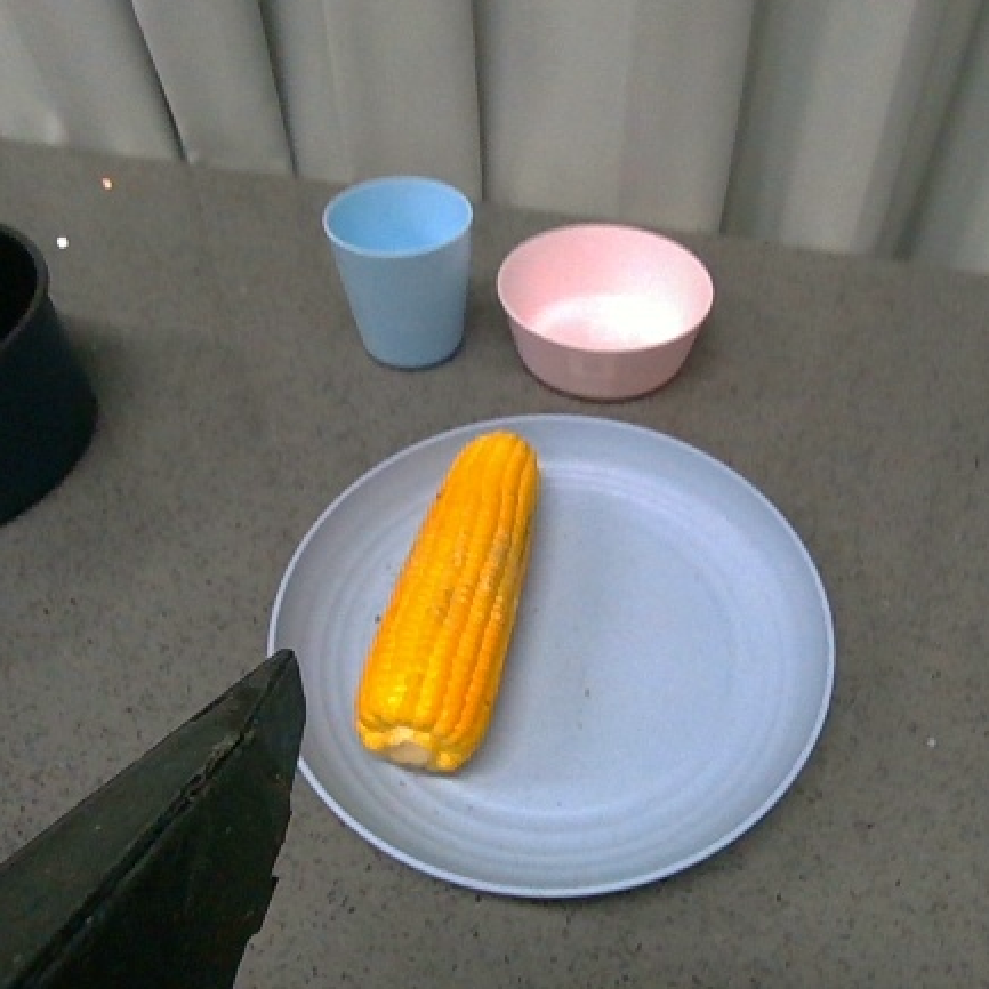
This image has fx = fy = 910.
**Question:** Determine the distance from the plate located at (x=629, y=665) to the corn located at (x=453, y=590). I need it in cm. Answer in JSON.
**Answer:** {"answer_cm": 8.5}

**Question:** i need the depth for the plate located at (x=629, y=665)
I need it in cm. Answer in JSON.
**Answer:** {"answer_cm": 38.1}

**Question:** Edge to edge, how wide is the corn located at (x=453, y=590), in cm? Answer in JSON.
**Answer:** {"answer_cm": 4.8}

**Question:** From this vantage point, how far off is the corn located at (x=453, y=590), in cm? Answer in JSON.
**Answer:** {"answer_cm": 34.7}

